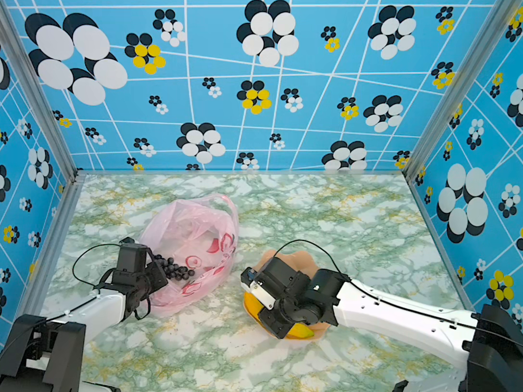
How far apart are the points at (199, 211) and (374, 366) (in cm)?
57.3
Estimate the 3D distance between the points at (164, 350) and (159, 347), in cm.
1.7
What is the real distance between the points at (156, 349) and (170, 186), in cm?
53.1
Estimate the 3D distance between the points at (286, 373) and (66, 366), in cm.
54.7
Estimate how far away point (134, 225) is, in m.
1.09
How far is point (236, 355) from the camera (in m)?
0.85
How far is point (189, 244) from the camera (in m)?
1.03
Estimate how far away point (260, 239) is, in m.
1.06
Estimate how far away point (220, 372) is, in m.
0.82
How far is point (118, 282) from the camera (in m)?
0.73
